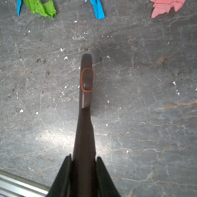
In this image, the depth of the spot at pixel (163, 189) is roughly 288 millimetres.
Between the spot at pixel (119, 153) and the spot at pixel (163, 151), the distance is 101 millimetres.
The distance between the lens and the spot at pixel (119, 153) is 290 millimetres.
